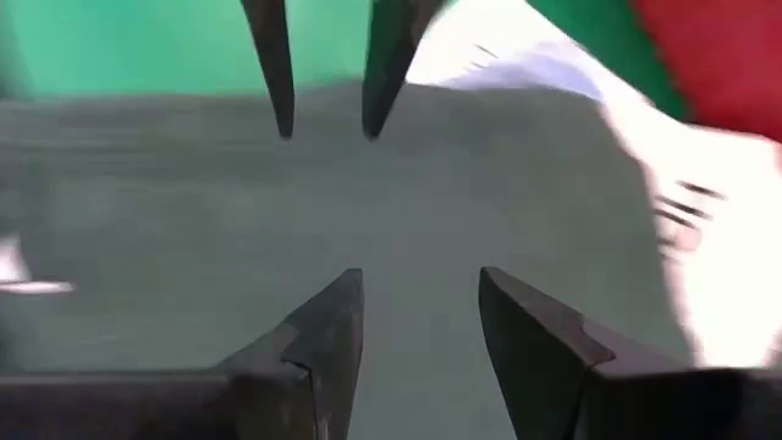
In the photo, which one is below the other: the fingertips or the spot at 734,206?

the fingertips

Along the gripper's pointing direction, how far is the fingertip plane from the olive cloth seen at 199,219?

5.7 inches

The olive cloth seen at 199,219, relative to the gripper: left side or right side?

left

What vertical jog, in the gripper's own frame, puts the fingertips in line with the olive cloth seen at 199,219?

down by 1.3 inches

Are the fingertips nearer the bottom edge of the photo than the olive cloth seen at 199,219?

yes

